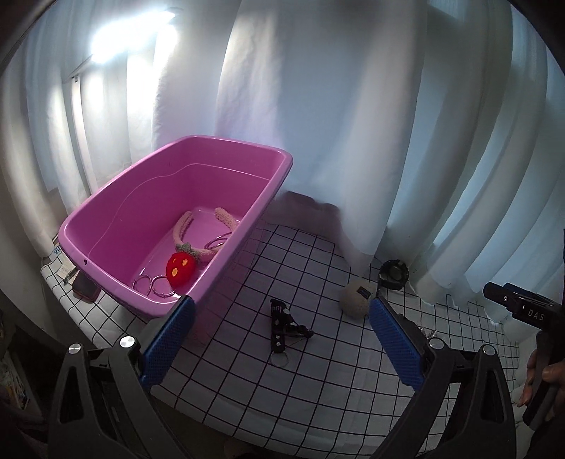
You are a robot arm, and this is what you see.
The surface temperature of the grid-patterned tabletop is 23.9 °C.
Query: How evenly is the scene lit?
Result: Unevenly, with a bright glare at upper left
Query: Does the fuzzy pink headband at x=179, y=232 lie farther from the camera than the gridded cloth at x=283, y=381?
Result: Yes
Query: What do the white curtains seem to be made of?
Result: They seem to be made of a thin, light fabric.
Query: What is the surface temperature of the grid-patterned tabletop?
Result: The surface temperature of the grid-patterned tabletop is 23.9 °C.
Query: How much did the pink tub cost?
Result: The photo doesn't show what the pink tub cost, so I can't tell.
